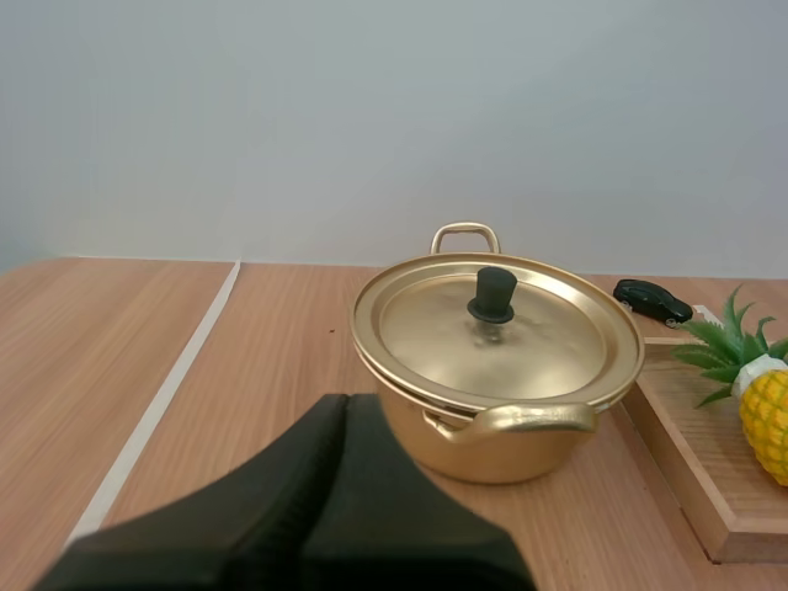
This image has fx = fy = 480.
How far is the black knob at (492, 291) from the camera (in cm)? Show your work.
Actual size ≈ 3.2 cm
Edge pixels: (489, 321), (495, 267)
Size in pixels = √((495 − 489)² + (321 − 267)²) = 54 px
Depth = focal length × actual size / size in pixels = 480 × 3.2 / 54 = 28.4 cm
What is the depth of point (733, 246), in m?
0.499
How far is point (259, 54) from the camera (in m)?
0.401
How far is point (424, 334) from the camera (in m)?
0.274
